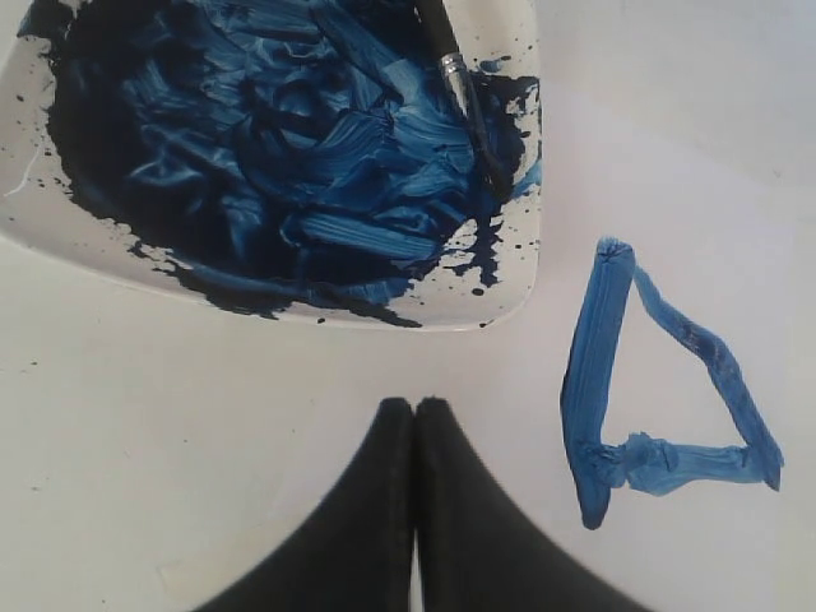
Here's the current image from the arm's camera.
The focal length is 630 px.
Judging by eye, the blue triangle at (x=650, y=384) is 0.299 m from the camera.
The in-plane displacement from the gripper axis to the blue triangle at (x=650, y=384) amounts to 0.114 m to the right and 0.081 m down.
